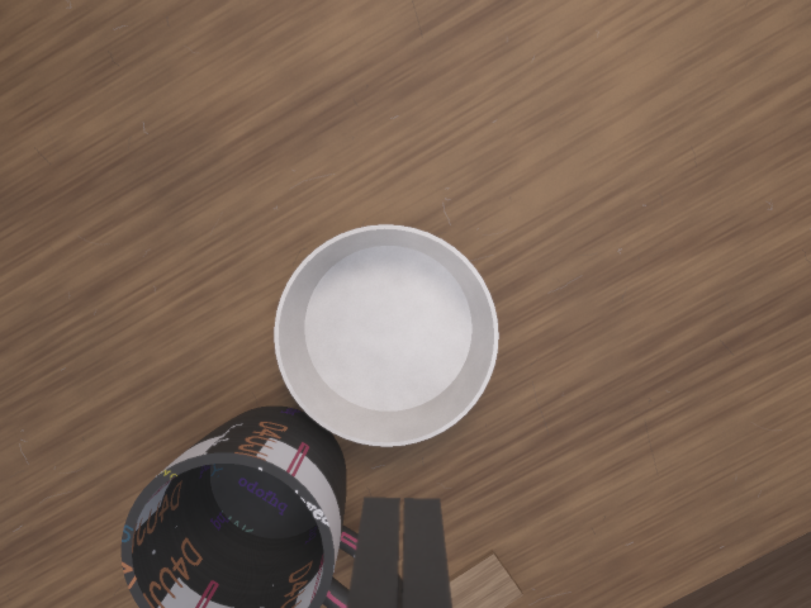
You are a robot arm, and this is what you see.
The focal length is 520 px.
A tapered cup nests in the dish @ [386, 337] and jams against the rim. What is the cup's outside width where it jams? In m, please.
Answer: 0.096 m
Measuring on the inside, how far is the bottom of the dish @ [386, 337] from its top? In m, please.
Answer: 0.025 m
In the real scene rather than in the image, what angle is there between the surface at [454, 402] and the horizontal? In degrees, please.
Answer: 75 deg
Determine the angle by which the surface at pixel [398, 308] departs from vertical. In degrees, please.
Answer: 90 deg
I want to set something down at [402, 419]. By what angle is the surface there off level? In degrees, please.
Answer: 75 deg
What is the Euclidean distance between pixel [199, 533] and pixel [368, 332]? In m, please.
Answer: 0.123 m
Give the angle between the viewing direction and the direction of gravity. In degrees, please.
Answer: 5 deg
